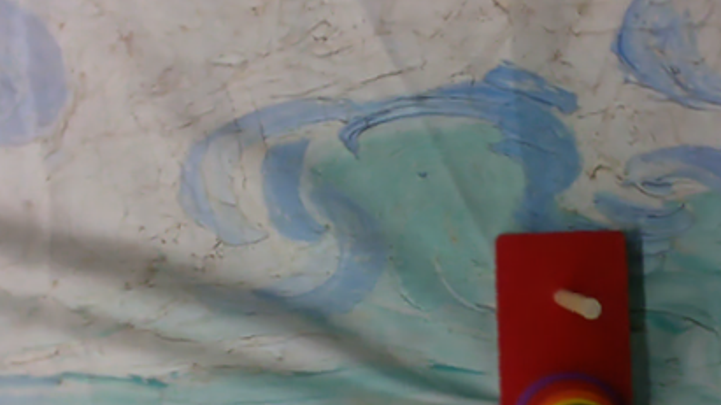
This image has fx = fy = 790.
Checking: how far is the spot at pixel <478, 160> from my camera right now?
roughly 36.4 cm

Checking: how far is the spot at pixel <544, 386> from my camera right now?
roughly 33.8 cm

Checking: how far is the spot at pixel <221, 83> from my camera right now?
roughly 37.5 cm

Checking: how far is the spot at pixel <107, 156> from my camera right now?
roughly 37.8 cm

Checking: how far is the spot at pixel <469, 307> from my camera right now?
roughly 36.2 cm

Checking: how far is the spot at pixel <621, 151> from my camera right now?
roughly 35.8 cm

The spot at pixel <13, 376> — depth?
roughly 37.9 cm

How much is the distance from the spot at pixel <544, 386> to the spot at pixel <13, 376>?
roughly 24.5 cm

